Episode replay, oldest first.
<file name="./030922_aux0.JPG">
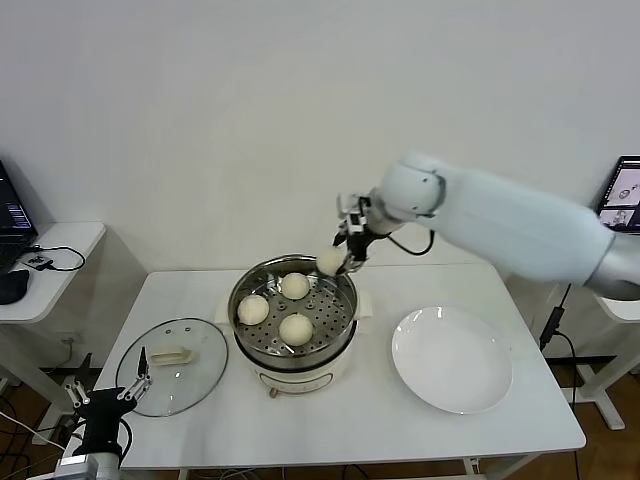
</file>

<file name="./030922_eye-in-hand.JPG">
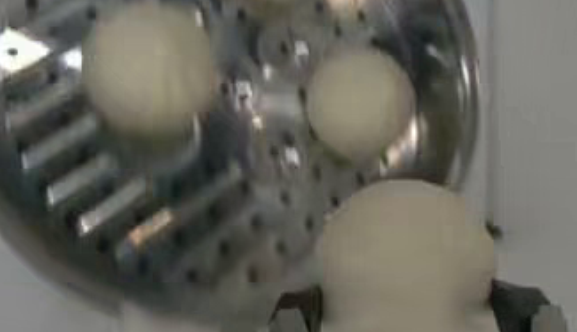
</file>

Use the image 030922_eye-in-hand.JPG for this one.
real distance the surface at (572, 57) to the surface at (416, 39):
0.23 m
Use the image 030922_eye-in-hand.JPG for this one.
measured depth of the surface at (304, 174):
0.39 m
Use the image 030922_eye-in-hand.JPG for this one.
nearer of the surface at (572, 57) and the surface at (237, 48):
the surface at (237, 48)
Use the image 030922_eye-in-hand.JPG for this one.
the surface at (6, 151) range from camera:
0.34 m
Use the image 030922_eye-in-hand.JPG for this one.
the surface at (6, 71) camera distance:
0.35 m
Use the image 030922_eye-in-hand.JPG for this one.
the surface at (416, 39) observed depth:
0.40 m
